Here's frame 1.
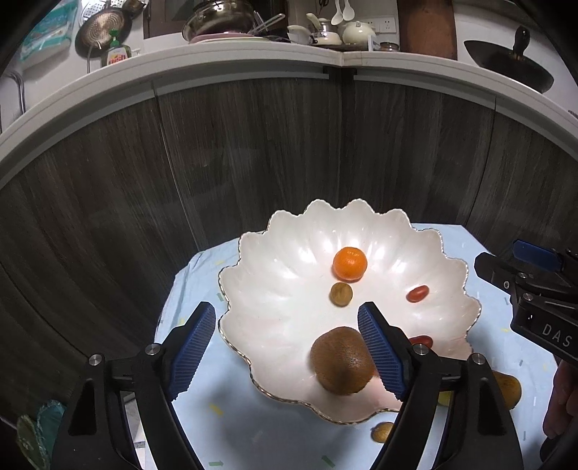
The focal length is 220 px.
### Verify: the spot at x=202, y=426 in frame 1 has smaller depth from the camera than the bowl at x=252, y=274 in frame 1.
yep

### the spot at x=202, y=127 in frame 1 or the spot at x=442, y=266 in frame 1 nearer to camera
the spot at x=442, y=266 in frame 1

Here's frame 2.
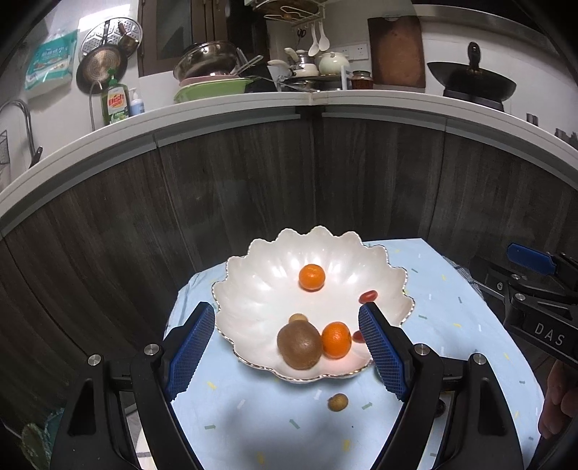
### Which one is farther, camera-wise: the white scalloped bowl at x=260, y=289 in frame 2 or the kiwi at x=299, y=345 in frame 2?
the white scalloped bowl

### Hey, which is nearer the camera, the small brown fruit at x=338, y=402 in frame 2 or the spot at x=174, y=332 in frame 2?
the spot at x=174, y=332 in frame 2

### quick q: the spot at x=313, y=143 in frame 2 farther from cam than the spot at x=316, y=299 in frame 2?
yep

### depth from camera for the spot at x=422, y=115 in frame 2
354 mm

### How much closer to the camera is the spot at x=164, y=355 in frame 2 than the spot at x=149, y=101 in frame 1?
163 mm

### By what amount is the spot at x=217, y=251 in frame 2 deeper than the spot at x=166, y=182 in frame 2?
152 mm

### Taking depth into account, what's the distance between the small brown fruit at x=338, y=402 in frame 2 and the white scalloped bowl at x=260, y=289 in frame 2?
220 mm

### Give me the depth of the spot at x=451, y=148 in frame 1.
330 mm

